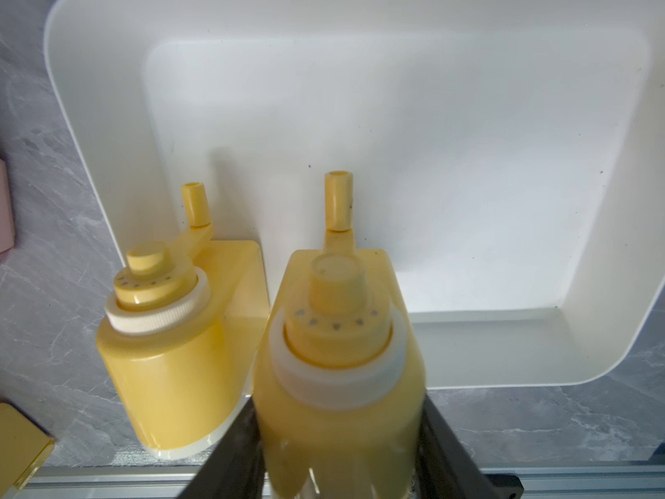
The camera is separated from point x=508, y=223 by 16.7cm.
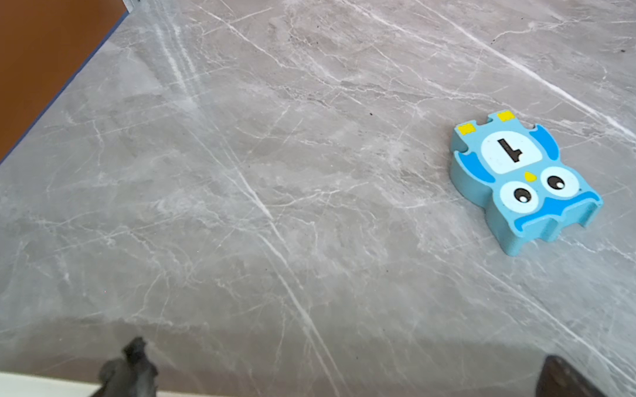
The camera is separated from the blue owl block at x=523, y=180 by 18.7cm.
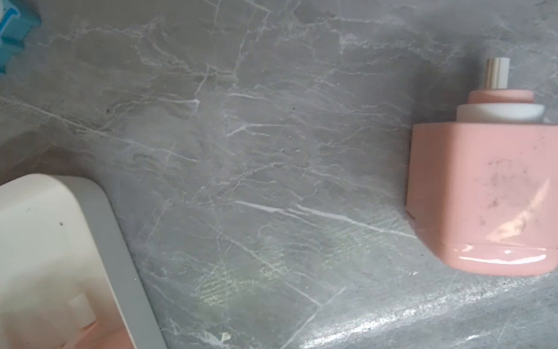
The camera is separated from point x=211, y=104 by 25.2cm.
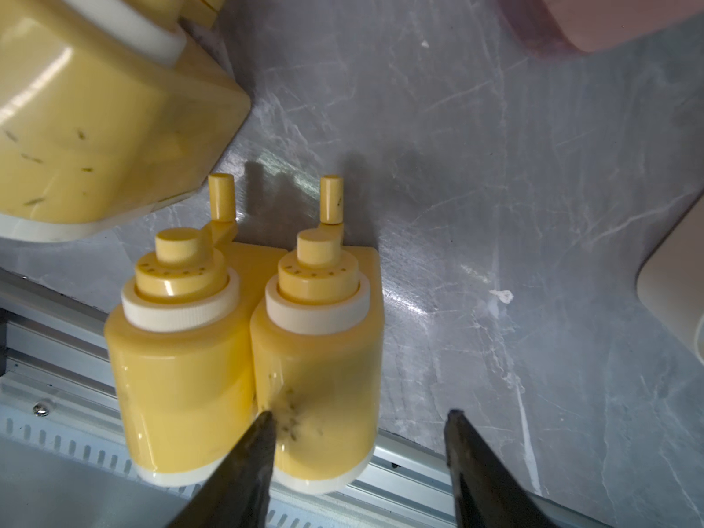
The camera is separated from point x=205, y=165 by 14.0cm.
